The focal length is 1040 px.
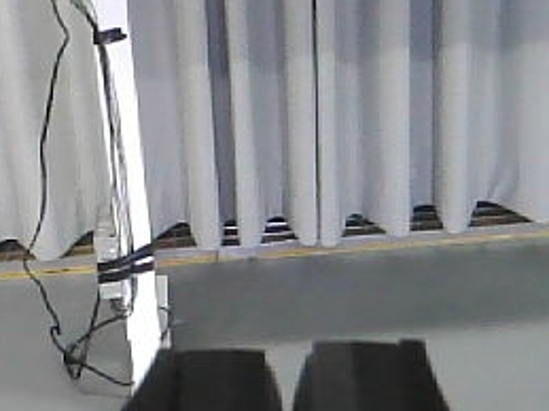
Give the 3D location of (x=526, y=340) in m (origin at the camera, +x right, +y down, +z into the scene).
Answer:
(0.409, 0.218, 1.704)

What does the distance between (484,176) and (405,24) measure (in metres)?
0.371

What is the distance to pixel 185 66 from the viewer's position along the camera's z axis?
1.757m

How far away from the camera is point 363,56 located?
1.819 m

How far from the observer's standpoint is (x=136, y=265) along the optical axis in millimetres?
1410

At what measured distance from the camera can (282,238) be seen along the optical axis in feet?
6.432

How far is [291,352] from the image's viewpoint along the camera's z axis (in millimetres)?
1685

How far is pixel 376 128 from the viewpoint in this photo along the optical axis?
186.9cm

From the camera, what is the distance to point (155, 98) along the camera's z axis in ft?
5.972

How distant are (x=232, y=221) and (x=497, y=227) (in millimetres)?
504

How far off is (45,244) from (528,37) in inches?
37.26

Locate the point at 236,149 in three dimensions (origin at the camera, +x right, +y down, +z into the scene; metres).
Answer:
(-0.067, -0.099, 1.834)

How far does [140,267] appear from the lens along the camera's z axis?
141.4cm

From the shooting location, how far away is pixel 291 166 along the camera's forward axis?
187.6cm

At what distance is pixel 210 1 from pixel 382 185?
0.472 meters

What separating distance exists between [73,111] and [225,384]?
1790 mm

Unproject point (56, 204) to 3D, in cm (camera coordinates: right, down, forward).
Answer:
(-39.8, -0.2, 191.1)

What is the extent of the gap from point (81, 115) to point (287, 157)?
373 mm
